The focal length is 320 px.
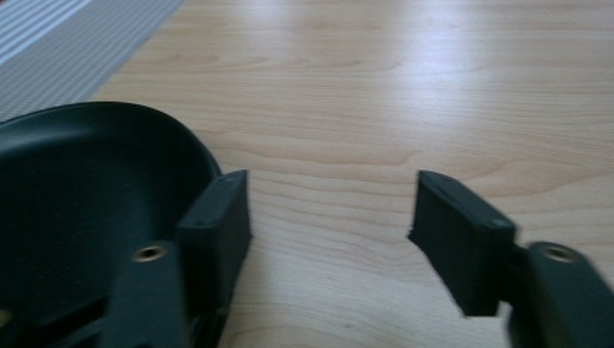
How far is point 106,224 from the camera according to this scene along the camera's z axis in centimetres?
17.1

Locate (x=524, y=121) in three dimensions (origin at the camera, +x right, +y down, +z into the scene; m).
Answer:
(0.142, -0.034, 0.203)

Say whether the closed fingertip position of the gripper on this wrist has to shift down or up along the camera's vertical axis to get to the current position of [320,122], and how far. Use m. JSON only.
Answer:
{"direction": "up", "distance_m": 0.043}

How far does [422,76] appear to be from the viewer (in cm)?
24.3

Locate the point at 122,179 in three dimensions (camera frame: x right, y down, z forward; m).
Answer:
(-0.108, 0.003, 0.183)

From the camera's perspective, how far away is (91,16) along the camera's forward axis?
0.39 meters

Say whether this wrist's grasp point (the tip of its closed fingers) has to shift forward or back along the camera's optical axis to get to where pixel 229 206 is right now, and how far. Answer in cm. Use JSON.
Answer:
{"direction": "back", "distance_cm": 3.5}

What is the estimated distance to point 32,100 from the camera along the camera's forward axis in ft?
0.94

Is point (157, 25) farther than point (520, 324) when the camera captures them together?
Yes

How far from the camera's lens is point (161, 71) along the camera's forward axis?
0.29 meters

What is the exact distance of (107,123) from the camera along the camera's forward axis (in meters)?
0.19

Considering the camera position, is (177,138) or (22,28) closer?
(177,138)

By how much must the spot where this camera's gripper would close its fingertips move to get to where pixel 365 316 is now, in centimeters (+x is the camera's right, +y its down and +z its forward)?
(1.8, 5.9, 3.1)

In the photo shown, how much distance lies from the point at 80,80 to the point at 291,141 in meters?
0.23

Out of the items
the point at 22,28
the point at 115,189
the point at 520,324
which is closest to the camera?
the point at 520,324

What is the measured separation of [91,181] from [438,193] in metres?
0.19

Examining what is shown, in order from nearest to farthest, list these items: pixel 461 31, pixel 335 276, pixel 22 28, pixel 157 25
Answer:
pixel 335 276, pixel 461 31, pixel 157 25, pixel 22 28

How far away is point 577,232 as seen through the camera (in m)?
0.15

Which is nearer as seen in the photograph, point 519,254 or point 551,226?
point 519,254

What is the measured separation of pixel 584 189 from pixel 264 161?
0.600 ft

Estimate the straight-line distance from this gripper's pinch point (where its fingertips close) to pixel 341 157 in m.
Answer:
0.09

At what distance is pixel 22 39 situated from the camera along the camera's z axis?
0.37m

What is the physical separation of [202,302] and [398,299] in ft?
0.34

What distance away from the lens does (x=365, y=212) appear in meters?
0.18

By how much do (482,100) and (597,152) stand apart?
7.1 centimetres

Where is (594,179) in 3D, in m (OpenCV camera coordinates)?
(0.158, 0.003, 0.172)

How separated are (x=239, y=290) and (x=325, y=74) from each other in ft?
0.59
